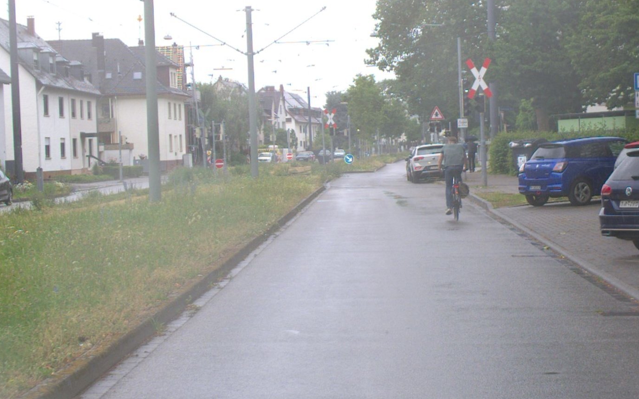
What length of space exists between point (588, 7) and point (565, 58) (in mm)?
2485

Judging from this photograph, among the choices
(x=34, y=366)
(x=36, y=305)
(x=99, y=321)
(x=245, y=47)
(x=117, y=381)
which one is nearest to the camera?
(x=34, y=366)

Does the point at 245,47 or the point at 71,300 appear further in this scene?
the point at 245,47

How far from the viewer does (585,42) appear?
192 feet

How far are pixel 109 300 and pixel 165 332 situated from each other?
26.6 inches

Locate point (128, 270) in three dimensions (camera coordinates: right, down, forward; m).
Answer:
(-2.03, 0.75, 16.96)

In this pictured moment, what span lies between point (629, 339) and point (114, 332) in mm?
4224

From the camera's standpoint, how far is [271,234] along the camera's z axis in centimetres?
2593

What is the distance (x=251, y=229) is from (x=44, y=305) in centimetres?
1216

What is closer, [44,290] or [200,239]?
[44,290]

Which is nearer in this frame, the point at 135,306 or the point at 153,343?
the point at 153,343

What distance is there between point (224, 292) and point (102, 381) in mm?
6859

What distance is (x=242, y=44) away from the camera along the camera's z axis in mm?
62327

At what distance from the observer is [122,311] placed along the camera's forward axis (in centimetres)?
1332

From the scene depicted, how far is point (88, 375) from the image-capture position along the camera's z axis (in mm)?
10225

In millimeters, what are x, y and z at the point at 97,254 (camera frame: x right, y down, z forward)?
(-2472, 609, 17742)

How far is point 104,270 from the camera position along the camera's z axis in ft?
52.8

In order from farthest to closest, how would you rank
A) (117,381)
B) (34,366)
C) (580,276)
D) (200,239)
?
(200,239) → (580,276) → (117,381) → (34,366)

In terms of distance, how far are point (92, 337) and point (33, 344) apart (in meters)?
1.18

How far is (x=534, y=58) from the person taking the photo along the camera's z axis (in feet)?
208

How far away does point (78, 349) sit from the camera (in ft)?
37.3

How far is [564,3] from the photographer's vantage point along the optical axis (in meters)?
64.7

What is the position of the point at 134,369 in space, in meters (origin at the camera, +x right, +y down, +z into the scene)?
(-1.32, 1.21, 11.38)
